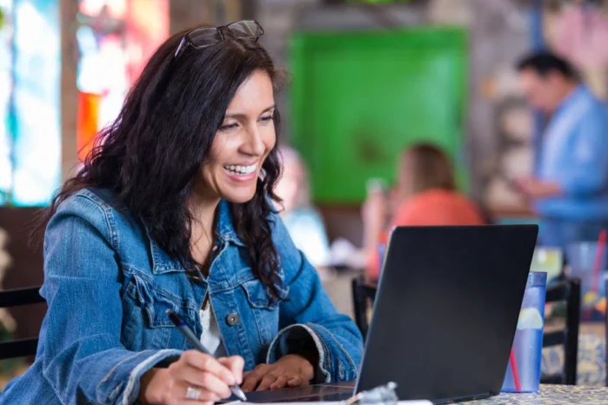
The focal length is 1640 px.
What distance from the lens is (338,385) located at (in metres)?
2.44

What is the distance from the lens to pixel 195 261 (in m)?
2.78

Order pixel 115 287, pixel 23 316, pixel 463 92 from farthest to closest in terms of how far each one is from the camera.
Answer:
pixel 463 92, pixel 23 316, pixel 115 287

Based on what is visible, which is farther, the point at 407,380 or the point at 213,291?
the point at 213,291

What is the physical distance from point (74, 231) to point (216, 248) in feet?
1.33

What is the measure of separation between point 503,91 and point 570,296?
29.3 ft

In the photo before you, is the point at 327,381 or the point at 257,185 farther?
the point at 257,185

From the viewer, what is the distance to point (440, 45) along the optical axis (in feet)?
41.1

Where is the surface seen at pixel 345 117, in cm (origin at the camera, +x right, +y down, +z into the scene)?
(33, -67, 1295)

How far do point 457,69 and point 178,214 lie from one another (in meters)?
9.85

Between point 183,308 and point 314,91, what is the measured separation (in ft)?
34.1

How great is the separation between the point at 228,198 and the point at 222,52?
249mm

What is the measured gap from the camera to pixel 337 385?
96.2 inches

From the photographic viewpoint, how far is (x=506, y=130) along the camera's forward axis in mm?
12178

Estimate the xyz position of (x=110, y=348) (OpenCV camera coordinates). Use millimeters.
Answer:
(-270, 203, 2281)

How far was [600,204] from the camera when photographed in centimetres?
936

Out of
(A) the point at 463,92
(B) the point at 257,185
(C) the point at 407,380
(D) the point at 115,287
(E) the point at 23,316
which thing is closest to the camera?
(C) the point at 407,380

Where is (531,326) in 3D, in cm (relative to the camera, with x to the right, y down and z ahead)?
(34, 18, 241)

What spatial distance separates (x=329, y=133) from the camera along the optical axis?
42.6ft

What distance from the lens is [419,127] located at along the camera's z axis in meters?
12.7

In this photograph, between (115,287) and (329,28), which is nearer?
(115,287)

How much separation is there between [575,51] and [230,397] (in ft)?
33.2

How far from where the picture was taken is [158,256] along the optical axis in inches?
104
